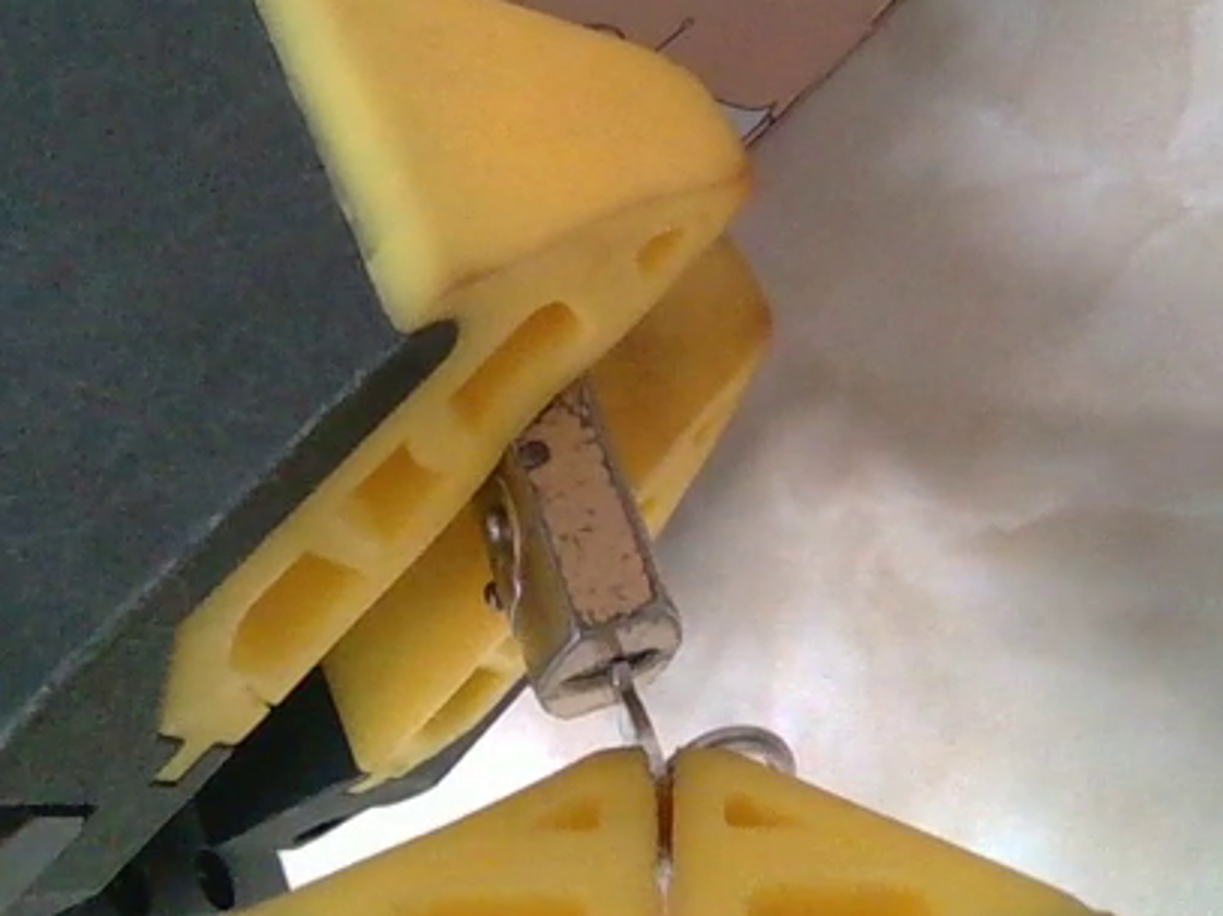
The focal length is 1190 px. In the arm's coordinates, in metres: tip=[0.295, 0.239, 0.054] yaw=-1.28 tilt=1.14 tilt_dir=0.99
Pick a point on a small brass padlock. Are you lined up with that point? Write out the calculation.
Small brass padlock: pixel (587, 545)
Spot straight below the gripper: (663, 813)
Offset right in the picture ≈ 0.005 m, after correcting for the viewing angle (in raw pixels, the point is left of the landing spot)
Offset up in the picture ≈ 0.020 m
Picture right, in the arm's axes = (cos(yaw), sin(yaw)) = (cos(-1.28), sin(-1.28)) = (0.287, -0.958)
Picture up, in the arm's axes = (-sin(yaw), cos(yaw)) = (0.958, 0.287)
Move = offset right × picture right + offset up × picture up = 0.005 × (0.287, -0.958) + 0.020 × (0.958, 0.287) = (0.021, 0.001) m
Target = tip + move = (0.295, 0.239) + (0.021, 0.001) = (0.316, 0.240) m
Distance to move = √(0.021² + 0.001²) = 0.021 m
Lined up (within 0.02 m)? 0.021 ≥ 0.02, so no
